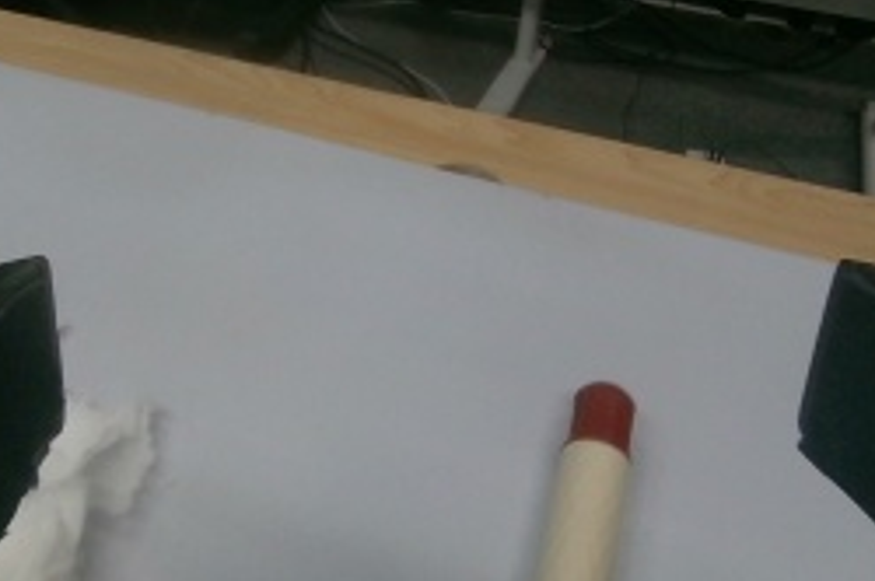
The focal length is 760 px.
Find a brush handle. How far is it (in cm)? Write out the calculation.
Pixel: (579, 523)
Edge pixels: (545, 519), (621, 533)
Size in pixels = sqrt((621 - 545)^2 + (533 - 519)^2) = 77 px
Real size: about 2.4 cm
Distance from the camera = focal length * real size / size in pixels = 760 * 2.4 / 77 = 23.7 cm
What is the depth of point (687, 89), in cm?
171.0
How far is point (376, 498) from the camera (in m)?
0.26
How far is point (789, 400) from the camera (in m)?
0.29
